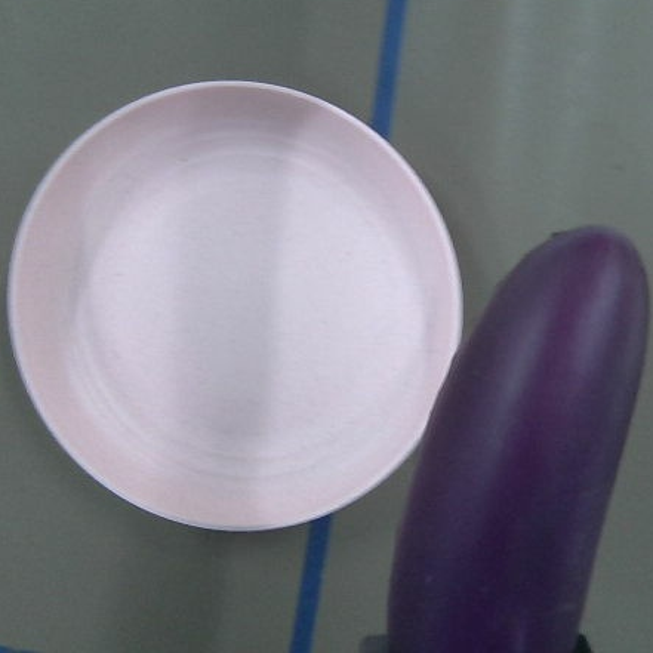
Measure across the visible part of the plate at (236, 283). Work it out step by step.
Physical size ≈ 20.2 cm
Opposite edges: (147, 510), (313, 98)
Size in the image = √((313 - 147)² + (510 - 98)²) = 444 px
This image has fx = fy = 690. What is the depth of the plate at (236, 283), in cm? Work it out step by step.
Distance from the camera = focal length · physical size / size in the image = 690 · 20.2 / 444 = 31.4 cm
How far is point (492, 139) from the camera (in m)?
0.34
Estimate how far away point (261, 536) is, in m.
0.33
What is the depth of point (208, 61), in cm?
34.0
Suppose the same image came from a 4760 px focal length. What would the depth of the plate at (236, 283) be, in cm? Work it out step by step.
Distance from the camera = focal length · physical size / size in the image = 4760 · 20.2 / 444 = 216.6 cm
